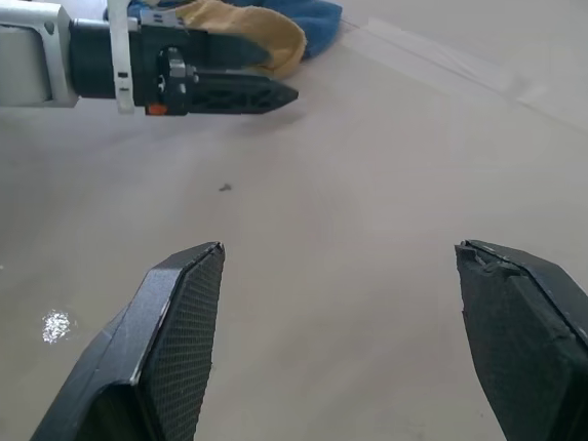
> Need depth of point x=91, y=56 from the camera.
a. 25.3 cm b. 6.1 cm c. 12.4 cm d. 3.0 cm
a
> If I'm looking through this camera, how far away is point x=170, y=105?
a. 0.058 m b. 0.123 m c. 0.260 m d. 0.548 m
c
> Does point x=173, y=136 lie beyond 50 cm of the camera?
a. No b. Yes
a
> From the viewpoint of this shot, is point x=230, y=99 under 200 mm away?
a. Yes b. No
b
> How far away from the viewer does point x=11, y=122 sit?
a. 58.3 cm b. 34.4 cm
b
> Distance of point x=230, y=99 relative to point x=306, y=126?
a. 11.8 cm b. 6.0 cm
b
